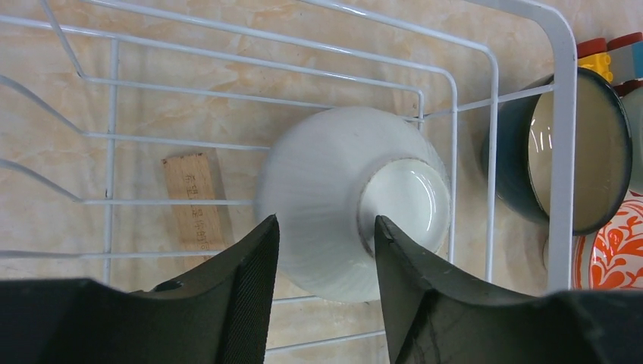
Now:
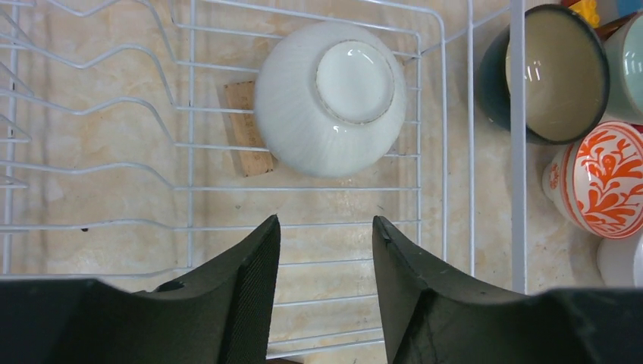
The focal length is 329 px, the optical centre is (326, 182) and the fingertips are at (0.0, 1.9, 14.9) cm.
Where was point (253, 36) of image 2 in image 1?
[207, 93]
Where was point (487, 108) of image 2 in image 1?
[497, 185]
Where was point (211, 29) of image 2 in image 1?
[144, 83]
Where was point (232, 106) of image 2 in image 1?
[174, 191]
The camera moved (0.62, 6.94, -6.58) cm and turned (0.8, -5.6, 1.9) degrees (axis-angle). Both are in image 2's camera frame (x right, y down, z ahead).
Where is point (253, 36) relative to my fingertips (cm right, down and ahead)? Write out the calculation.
Same point in image 1: (207, 93)
Lens distortion: small
Without the rotation = (207, 93) rotated by (-0.8, 5.6, -1.9) degrees = (240, 104)
Parallax in y = 104 - 36 = 68 px
Pixels from centre = 104 - 182 = -78 px
Depth = (focal length × move down - pixels from centre × move ahead) / parallax = (329 × 6.94 - (-78) × (-6.58)) / 68 = (2283.26 - 513.24) / 68 = 1770.02 / 68 = 26.0 cm
Right of the camera = (x - centre x) × depth / focal length = (253 - 326) × 26.0 / 329 = -5.8 cm
Down from the camera = (y - centre y) × depth / focal length = (36 - 182) × 26.0 / 329 = -11.5 cm
From the fingertips = (right, down, depth) - fingertips = (-5.8, -11.5, 26.0) - (0.0, 1.9, 14.9) = (-5.8, -13.4, 11.1) cm
Between the fingers? no
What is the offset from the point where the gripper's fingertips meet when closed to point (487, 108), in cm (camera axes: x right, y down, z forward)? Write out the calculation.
Same point in image 1: (497, 185)
Lens distortion: small
Without the rotation = (497, 185) rotated by (-0.8, 5.6, -1.9) degrees = (540, 183)
Parallax in y = 183 - 108 = 75 px
Pixels from centre = 183 - 182 = 1 px
Depth = (focal length × move down - pixels from centre × move ahead) / parallax = (329 × 6.94 - 1 × (-6.58)) / 75 = (2283.26 - (-6.58)) / 75 = 2289.84 / 75 = 30.5 cm
Right of the camera = (x - centre x) × depth / focal length = (487 - 326) × 30.5 / 329 = 14.9 cm
Down from the camera = (y - centre y) × depth / focal length = (108 - 182) × 30.5 / 329 = -6.9 cm
From the fingertips = (right, down, depth) - fingertips = (14.9, -6.9, 30.5) - (0.0, 1.9, 14.9) = (14.9, -8.8, 15.6) cm
Between the fingers? no
